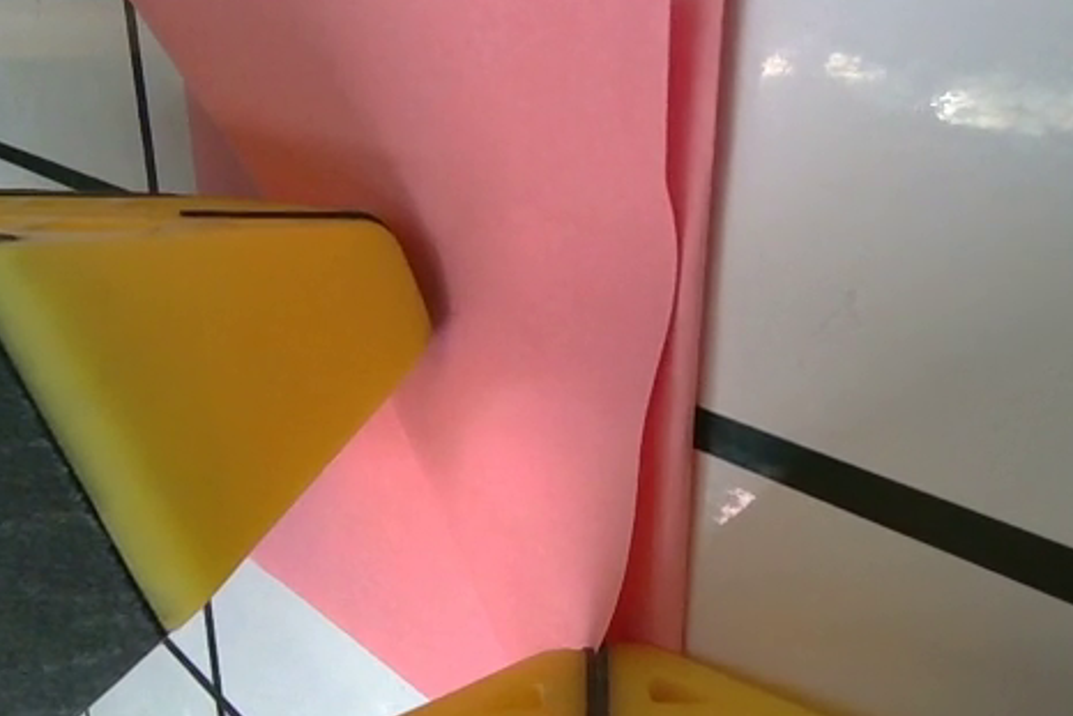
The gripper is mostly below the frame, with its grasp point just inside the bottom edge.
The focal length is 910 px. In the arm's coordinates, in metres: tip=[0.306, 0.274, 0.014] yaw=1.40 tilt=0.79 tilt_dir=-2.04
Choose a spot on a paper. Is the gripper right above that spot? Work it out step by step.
Paper: pixel (514, 146)
Spot straight below the gripper: (620, 684)
Error right in the image ~ -0.011 m
Error up in the image ~ 0.055 m
Image right, in the arm's axes = (cos(yaw), sin(yaw)) = (cos(1.40), sin(1.40)) = (0.170, 0.985)
Image up, in the arm's axes = (-sin(yaw), cos(yaw)) = (-0.985, 0.170)
Move = error right * image right + error up * image up = -0.011 * (0.170, 0.985) + 0.055 * (-0.985, 0.170) = (-0.056, -0.001) m
New position = tip + move = (0.306, 0.274) + (-0.056, -0.001) = (0.250, 0.273) m
Distance to move = sqrt((-0.056)**2 + (-0.001)**2) = 0.056 m
Lined up (within 0.02 m)? 0.056 >= 0.02, so no
